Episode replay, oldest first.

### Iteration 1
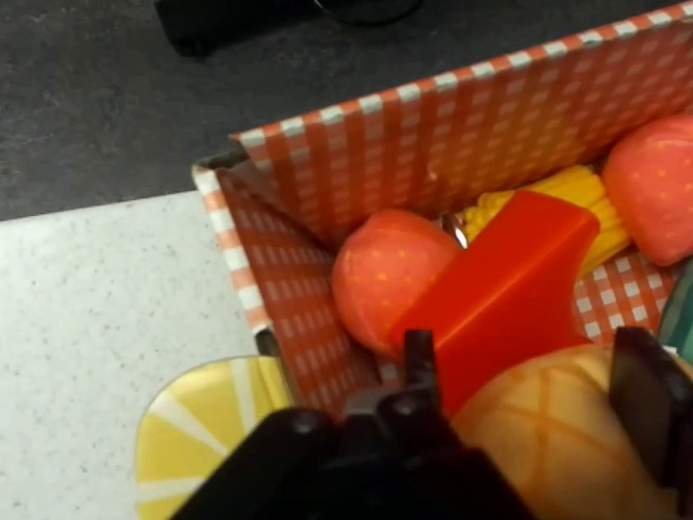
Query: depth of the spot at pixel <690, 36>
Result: about 7.5 inches
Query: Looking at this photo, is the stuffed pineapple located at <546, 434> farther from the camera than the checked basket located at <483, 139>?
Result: no
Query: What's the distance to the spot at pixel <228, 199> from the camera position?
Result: about 7.0 inches

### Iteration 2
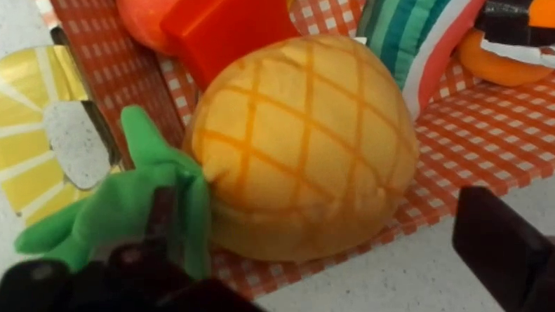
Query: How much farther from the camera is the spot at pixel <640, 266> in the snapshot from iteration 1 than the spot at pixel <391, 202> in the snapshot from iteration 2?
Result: 3.0 inches
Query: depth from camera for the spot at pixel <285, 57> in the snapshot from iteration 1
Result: about 46.4 inches
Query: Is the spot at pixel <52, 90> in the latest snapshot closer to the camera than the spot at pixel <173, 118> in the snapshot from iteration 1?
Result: yes
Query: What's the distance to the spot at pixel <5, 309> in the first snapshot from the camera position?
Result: about 10.5 inches
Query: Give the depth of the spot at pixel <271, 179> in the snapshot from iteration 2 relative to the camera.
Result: about 6.9 inches
